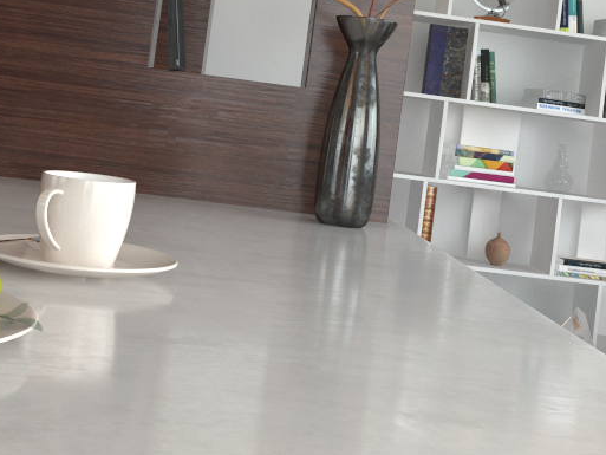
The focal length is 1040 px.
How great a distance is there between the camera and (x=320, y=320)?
34.9 inches

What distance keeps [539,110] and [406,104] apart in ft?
2.03

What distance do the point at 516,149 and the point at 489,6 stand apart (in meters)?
0.70

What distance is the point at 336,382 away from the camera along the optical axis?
2.25ft

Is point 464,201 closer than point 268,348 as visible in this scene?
No

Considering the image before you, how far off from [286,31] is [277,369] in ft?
13.6

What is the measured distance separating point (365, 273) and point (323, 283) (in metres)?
0.12

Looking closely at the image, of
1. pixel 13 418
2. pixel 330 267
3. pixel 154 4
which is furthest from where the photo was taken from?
pixel 154 4

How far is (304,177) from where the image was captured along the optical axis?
6.06ft

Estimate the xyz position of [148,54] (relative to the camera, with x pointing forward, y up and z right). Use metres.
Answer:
(1.80, 0.30, -0.27)

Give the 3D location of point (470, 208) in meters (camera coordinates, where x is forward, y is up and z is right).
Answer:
(4.90, 0.09, 0.78)

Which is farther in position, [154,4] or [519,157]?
[519,157]

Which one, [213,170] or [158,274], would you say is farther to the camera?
[213,170]

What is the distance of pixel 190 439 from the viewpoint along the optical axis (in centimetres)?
54

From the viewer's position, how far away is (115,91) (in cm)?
180

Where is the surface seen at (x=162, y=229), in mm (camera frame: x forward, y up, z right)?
(1356, -2, -180)

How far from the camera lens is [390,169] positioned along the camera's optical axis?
6.09ft

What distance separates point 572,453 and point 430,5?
4.36m

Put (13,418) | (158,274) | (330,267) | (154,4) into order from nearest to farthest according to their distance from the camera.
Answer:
(13,418), (158,274), (330,267), (154,4)

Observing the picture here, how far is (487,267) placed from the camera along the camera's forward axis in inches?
182

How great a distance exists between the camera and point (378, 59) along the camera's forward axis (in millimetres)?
1831

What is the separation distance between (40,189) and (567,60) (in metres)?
4.25

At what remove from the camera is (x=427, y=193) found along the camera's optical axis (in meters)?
4.63
